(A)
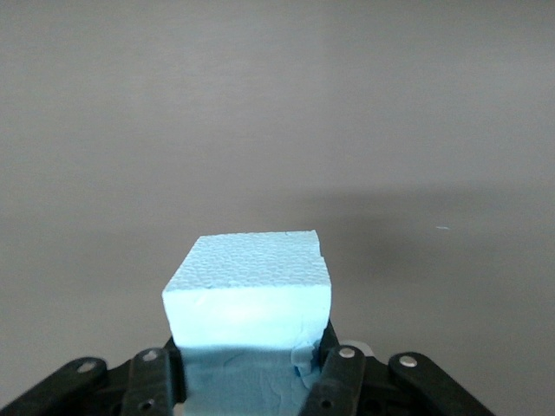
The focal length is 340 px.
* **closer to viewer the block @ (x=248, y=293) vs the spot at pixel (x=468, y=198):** The block @ (x=248, y=293).
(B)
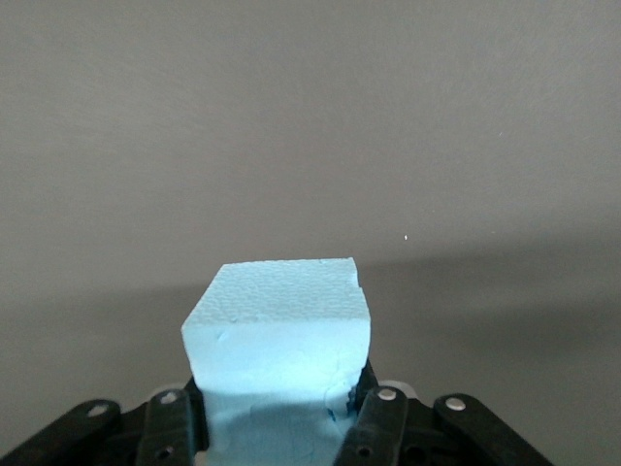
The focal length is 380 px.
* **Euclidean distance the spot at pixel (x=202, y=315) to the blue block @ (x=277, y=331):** 1 inch.
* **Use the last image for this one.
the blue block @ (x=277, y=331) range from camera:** 4 inches.
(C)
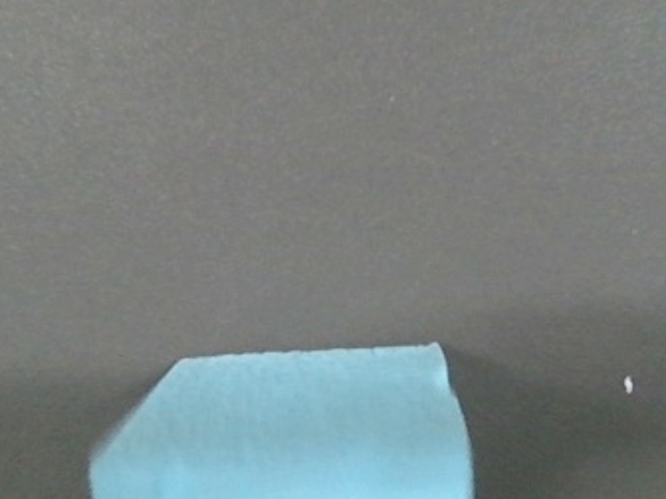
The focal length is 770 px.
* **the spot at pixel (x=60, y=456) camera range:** 7 inches.
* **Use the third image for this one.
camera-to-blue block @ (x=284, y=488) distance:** 5 inches.
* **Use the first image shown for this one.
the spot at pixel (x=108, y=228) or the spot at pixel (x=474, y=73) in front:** The spot at pixel (x=474, y=73).
